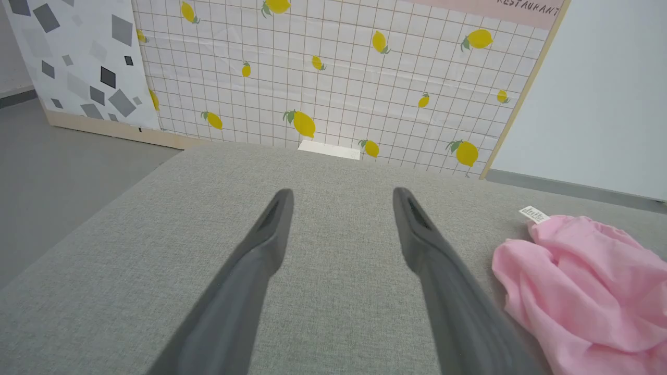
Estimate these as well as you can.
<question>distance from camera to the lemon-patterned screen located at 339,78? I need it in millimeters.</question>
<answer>778 mm.</answer>
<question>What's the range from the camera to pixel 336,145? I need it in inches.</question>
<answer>35.2 in.</answer>
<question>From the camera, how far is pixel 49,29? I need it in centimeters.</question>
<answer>78.7 cm.</answer>
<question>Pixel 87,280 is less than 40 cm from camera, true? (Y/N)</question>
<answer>Y.</answer>
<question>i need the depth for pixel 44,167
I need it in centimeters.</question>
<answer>81.2 cm.</answer>
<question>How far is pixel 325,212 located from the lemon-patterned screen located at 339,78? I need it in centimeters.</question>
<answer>59.3 cm.</answer>
